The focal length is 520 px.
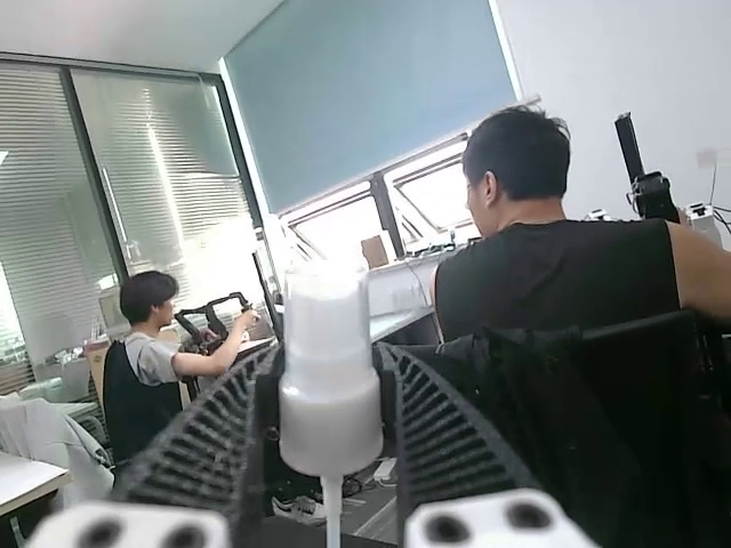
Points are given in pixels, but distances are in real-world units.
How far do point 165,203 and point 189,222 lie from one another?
17.3cm

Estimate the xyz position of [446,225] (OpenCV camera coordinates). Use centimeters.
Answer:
(41.7, -20.6, 249.7)

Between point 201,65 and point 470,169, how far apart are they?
2962 mm

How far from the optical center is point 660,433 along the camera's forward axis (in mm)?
656

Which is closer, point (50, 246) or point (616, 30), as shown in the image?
point (616, 30)

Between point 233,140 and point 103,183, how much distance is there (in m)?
0.858

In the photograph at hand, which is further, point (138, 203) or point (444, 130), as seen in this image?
point (138, 203)

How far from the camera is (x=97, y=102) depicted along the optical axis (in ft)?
9.903

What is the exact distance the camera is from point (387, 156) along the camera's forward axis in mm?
2609

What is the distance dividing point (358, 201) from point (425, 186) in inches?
17.27

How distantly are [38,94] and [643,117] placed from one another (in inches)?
116.72

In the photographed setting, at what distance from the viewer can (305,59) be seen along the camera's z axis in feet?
9.493

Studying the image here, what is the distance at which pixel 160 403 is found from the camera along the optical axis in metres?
1.759

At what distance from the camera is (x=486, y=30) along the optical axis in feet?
7.197

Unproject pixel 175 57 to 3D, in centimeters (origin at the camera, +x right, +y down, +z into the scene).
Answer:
(-113.8, -129.9, 321.1)

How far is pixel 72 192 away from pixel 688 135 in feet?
9.502

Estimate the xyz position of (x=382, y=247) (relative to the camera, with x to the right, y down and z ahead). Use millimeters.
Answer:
(115, -108, 2665)

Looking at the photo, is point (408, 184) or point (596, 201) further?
point (408, 184)

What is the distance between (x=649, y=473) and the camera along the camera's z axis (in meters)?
0.659

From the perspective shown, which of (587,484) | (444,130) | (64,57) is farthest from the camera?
(64,57)

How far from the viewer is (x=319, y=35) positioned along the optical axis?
2.808 meters

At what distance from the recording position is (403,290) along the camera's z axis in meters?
2.578

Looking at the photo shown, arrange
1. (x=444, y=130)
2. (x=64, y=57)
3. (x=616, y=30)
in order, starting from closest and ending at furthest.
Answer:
(x=616, y=30) → (x=444, y=130) → (x=64, y=57)
